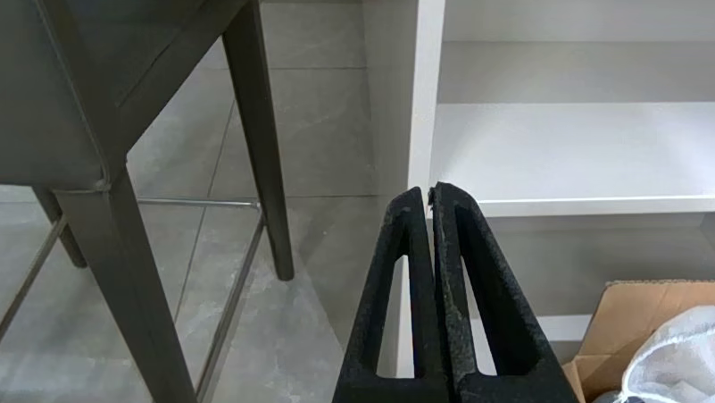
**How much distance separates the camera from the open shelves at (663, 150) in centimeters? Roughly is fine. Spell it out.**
fifty-five centimetres

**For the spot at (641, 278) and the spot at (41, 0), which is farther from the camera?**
the spot at (641, 278)

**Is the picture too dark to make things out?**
No, it's lit well enough

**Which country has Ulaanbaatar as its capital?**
Mongolia

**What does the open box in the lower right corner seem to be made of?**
Brown cardboard

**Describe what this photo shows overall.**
A black gripper with two slotted fingers points into the scene from the bottom edge. On the left is a dark seat with tapered legs and thin crossbars on a grey tiled floor. On the right is a pale shelving unit, with an open box holding something white and see-through near the bottom corner.

